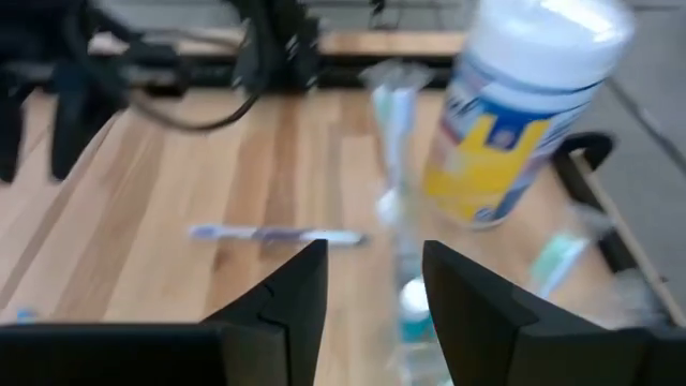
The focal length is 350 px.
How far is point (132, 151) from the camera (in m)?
0.441
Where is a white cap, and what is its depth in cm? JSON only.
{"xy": [551, 42], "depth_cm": 22.5}
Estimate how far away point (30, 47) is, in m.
0.227
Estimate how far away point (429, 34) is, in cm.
64.8
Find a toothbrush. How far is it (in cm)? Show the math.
Location: (212, 232)
Edge pixels: (189, 231), (366, 239)
Span in the image = √((366 - 189)² + (239 - 231)²) = 177 px
Actual span ≈ 18.9 cm
Distance from the camera = focal length × actual span / span in the image = 350 × 18.9 / 177 = 37.4 cm
